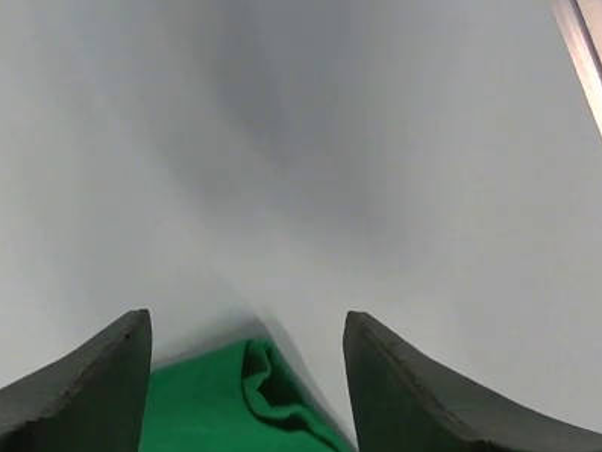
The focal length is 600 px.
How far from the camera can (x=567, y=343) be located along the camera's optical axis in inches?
7.30

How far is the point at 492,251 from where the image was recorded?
178 millimetres

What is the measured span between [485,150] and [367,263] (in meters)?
0.05

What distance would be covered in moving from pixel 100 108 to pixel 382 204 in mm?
88

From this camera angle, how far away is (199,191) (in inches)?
7.11

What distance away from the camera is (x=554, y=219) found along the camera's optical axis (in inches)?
6.78

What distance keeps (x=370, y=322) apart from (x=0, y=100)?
13.1 cm

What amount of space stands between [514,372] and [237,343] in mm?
89

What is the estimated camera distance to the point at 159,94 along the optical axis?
0.560 feet

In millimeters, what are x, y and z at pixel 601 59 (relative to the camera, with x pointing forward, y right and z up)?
(156, 74, 41)

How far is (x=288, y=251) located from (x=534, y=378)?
87 mm

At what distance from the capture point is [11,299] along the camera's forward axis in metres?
0.20

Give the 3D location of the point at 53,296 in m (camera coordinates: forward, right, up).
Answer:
(0.201, -0.087, -0.025)

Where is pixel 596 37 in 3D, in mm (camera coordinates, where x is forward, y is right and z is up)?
(154, 72, 46)

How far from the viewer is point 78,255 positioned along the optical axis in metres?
0.19

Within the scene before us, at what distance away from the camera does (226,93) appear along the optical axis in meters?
0.17

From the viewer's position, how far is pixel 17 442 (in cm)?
6.3
